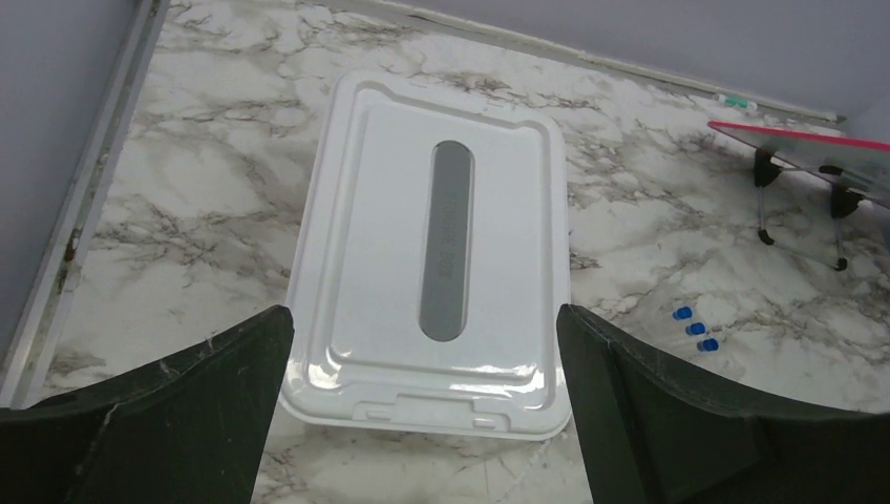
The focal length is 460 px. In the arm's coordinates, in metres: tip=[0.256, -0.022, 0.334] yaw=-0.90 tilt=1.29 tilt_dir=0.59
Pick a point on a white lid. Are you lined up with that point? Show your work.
White lid: pixel (381, 377)
Spot straight below the gripper: (370, 385)
Offset right in the picture ~ 0.007 m
Offset up in the picture ~ 0.004 m
Picture right, in the arm's axes = (cos(yaw), sin(yaw)) = (cos(-0.90), sin(-0.90)) = (0.622, -0.783)
Picture up, in the arm's axes = (-sin(yaw), cos(yaw)) = (0.783, 0.622)
Move = offset right * picture right + offset up * picture up = 0.007 * (0.622, -0.783) + 0.004 * (0.783, 0.622) = (0.007, -0.003) m
Target = tip + move = (0.256, -0.022) + (0.007, -0.003) = (0.263, -0.025) m
Length of the move = sqrt(0.007**2 + (-0.003)**2) = 0.008 m
Lined up (within 0.02 m)? 0.008 < 0.02, so yes
